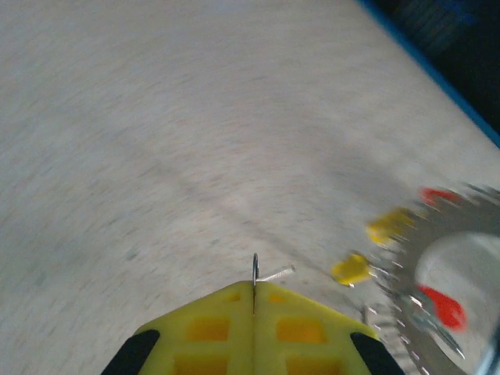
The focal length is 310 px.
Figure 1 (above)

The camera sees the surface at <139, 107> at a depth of 32 cm.
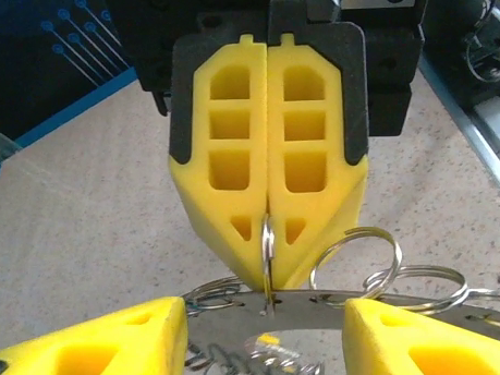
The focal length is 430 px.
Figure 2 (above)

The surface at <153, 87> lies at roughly 16 cm from the camera.
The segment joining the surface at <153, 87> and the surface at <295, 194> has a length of 8 cm.
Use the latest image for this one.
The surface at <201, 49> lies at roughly 11 cm from the camera.
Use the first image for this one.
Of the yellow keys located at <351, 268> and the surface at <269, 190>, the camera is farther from the surface at <269, 190>.
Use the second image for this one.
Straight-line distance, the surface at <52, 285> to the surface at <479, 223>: 48 cm.
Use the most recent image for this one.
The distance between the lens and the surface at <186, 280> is 42 cm.
